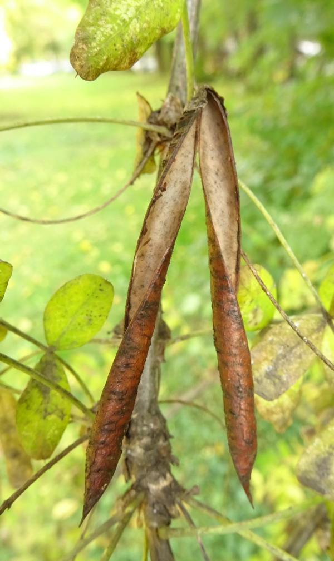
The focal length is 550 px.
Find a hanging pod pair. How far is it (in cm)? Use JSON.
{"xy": [153, 278], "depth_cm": 4.6}
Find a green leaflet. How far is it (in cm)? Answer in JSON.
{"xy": [43, 411], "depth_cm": 6.2}
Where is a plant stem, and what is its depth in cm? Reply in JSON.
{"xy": [235, 525], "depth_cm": 6.0}
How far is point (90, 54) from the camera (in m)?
0.044
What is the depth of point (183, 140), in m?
0.050
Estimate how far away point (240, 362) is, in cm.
5.0
